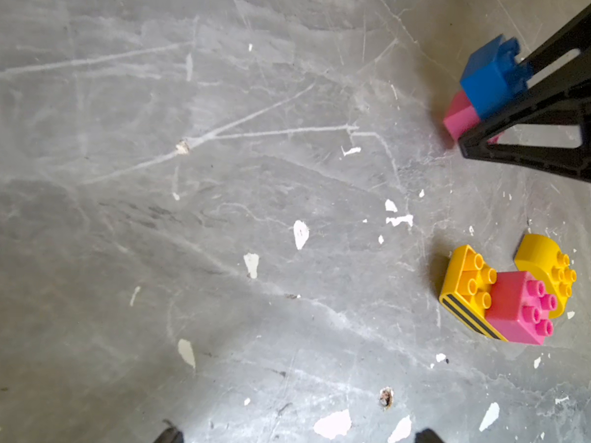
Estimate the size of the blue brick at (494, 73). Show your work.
True size ≈ 3.4 cm
Edges: (479, 48), (511, 100)
Apparent size = √((511 − 479)² + (100 − 48)²) = 61 px
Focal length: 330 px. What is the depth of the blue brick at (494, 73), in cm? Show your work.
Distance from the camera = focal length × true size ÷ apparent size = 330 × 3.4 ÷ 61 = 18.4 cm
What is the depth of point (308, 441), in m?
0.15
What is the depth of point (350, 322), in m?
0.17
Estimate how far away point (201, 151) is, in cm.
13.8
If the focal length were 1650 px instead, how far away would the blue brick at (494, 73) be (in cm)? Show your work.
Distance from the camera = focal length × true size ÷ apparent size = 1650 × 3.4 ÷ 61 = 92.0 cm
